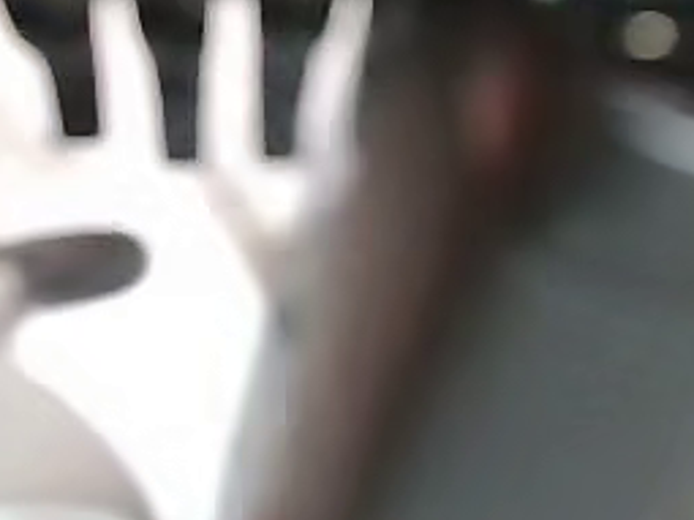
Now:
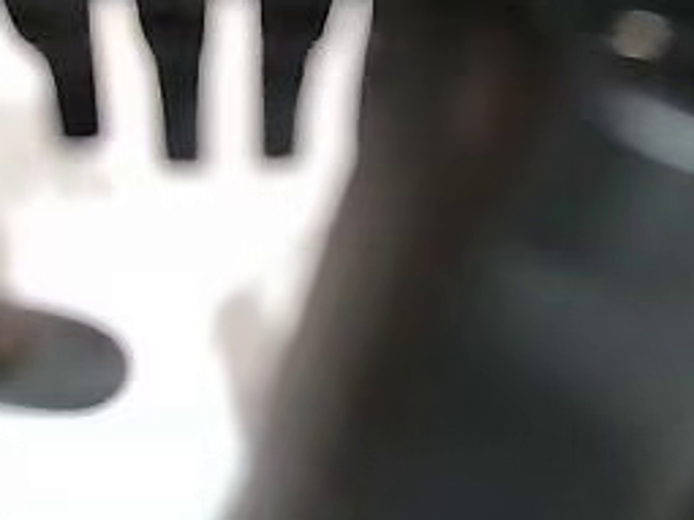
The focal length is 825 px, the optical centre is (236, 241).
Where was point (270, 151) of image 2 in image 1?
on the gripper
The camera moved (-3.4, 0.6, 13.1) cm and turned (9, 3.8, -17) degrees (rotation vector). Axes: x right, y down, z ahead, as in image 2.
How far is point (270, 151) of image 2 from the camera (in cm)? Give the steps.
Match in image 1: it moves with the camera, so can't triangulate
Depth ~ 16.4 cm
